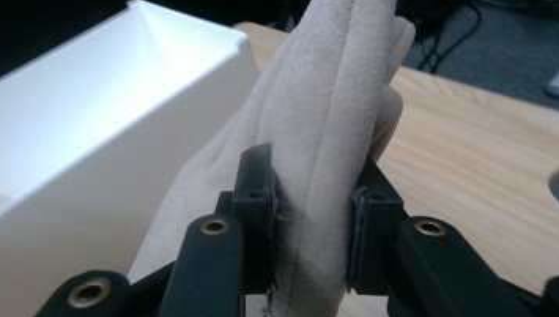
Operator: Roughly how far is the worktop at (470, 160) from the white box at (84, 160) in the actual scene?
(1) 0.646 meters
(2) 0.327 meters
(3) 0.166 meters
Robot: (2) 0.327 meters
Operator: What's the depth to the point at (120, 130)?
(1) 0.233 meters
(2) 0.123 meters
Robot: (1) 0.233 meters
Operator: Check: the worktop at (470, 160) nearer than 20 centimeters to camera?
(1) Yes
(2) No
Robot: (2) No
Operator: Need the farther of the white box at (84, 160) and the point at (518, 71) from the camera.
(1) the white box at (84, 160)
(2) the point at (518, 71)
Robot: (2) the point at (518, 71)
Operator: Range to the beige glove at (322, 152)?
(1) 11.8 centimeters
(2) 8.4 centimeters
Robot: (2) 8.4 centimeters
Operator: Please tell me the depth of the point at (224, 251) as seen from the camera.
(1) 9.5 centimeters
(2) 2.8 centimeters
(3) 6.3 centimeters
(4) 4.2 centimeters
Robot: (3) 6.3 centimeters
